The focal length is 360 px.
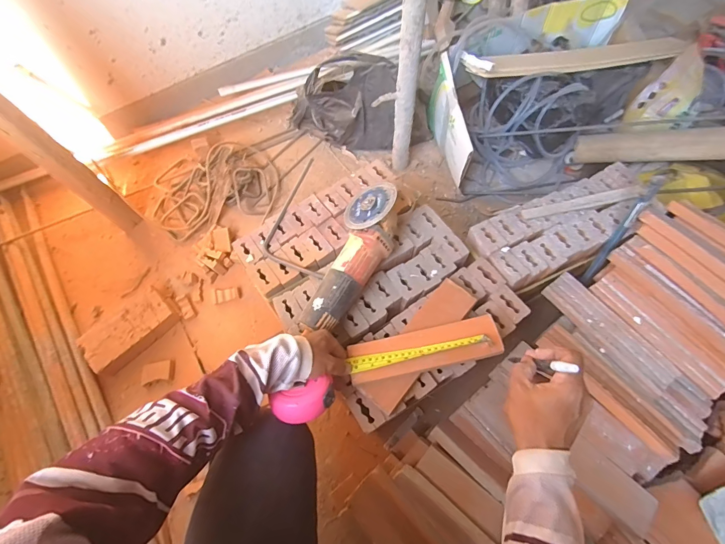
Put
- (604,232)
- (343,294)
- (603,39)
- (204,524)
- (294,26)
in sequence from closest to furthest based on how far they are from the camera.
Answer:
(204,524)
(343,294)
(604,232)
(603,39)
(294,26)

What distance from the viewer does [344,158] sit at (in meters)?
1.040

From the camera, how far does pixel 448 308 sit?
59.4 cm

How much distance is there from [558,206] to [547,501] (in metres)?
0.517

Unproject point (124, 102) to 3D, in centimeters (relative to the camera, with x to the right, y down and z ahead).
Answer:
(-68.9, -49.2, 104.4)

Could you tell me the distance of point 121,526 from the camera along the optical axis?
1.041 feet

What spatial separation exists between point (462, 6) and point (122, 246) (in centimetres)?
115.4

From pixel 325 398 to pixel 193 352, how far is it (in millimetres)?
484

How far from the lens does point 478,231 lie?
67.1cm

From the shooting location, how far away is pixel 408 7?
64.0 centimetres

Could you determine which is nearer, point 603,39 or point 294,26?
point 603,39

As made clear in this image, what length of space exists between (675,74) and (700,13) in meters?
0.709

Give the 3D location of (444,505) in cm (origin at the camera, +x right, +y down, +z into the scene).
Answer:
(12.0, 34.3, 52.9)

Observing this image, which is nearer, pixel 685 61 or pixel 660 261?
pixel 660 261

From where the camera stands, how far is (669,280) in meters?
0.599

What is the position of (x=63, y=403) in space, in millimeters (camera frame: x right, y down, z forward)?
(-613, 270, 738)

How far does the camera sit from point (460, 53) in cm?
84.5

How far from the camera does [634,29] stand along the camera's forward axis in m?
0.963

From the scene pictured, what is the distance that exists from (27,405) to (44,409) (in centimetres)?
4.2

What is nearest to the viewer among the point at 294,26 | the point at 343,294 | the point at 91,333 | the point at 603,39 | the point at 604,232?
the point at 343,294

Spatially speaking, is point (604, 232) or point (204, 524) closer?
point (204, 524)

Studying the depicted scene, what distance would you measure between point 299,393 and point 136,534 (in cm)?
20.6

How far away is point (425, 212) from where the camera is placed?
683 millimetres
